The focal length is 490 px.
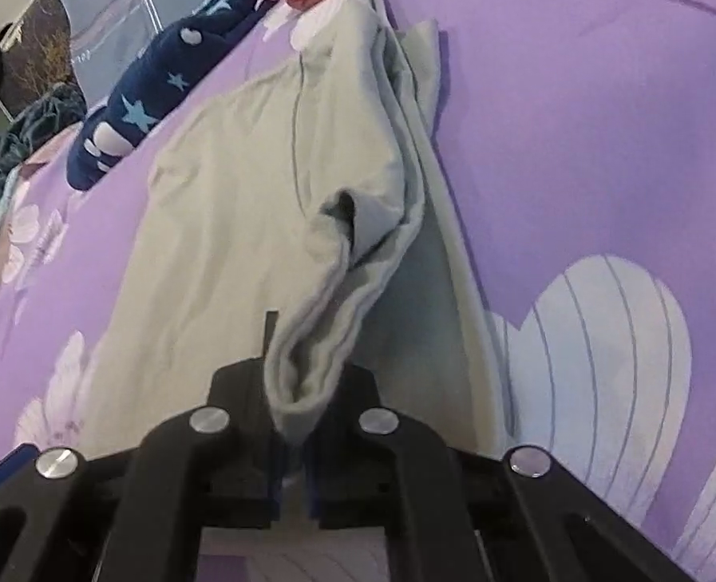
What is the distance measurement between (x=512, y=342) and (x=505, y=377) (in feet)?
0.034

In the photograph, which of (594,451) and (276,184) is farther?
(276,184)

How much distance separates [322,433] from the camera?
0.282ft

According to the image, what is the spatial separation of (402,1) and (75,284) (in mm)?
367

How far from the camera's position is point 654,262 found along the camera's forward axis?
0.393 feet

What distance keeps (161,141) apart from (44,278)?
0.234 m

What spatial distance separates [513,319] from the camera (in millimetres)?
143

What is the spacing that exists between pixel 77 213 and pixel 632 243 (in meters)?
0.611

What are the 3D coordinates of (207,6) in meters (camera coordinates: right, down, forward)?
(-0.191, -0.369, 0.542)

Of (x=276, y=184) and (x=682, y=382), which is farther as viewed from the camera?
(x=276, y=184)

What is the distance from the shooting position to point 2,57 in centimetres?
109.7

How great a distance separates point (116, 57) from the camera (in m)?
0.916

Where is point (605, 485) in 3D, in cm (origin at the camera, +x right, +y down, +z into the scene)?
(6.5, 5.3, 11.0)

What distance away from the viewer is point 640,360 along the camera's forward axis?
0.380ft

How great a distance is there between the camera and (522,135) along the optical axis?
16.4 centimetres

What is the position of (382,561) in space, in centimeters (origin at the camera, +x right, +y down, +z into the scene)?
(1.0, 8.7, 13.9)

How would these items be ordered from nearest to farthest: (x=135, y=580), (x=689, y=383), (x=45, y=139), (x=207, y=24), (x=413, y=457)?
(x=135, y=580) < (x=413, y=457) < (x=689, y=383) < (x=207, y=24) < (x=45, y=139)

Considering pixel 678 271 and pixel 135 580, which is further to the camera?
pixel 678 271

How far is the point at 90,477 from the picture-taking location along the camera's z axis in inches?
2.61

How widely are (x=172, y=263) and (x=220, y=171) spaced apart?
0.213 ft

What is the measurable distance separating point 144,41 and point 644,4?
1035 mm

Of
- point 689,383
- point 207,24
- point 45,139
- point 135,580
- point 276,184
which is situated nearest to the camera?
point 135,580

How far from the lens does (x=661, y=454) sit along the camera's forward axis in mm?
103
